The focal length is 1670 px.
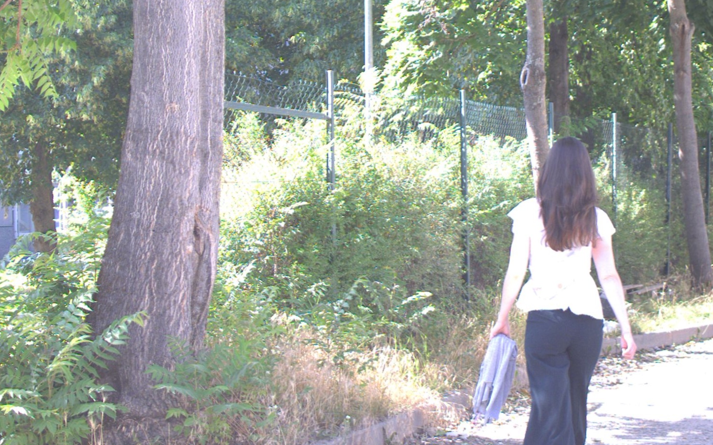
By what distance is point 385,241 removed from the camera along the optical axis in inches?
458

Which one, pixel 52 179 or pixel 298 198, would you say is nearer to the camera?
pixel 298 198

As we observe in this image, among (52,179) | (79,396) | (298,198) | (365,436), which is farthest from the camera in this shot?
(52,179)

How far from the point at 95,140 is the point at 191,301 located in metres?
15.3

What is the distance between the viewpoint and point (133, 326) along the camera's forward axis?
26.7 ft

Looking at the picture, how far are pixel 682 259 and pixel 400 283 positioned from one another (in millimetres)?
10952

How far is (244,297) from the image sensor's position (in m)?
9.63

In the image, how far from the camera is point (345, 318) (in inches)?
363

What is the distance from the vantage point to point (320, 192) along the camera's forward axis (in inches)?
441

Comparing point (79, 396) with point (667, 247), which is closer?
point (79, 396)

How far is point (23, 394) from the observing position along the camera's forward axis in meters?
7.96

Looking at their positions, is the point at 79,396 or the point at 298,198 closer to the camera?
the point at 79,396

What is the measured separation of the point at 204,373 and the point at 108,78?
14707 millimetres

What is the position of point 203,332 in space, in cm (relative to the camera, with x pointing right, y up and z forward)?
(-76, -54, 834)

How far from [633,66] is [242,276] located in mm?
21488

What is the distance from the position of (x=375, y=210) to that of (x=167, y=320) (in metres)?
3.81

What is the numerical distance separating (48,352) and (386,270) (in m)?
3.73

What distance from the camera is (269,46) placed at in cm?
2855

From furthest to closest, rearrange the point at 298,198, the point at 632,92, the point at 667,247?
the point at 632,92 > the point at 667,247 > the point at 298,198

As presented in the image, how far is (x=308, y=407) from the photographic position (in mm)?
8600

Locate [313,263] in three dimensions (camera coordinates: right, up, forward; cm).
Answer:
(-28, -27, 1097)

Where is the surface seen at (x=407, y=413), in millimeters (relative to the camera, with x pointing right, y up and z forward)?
(288, -1073, 9479)

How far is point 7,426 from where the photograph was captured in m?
7.70
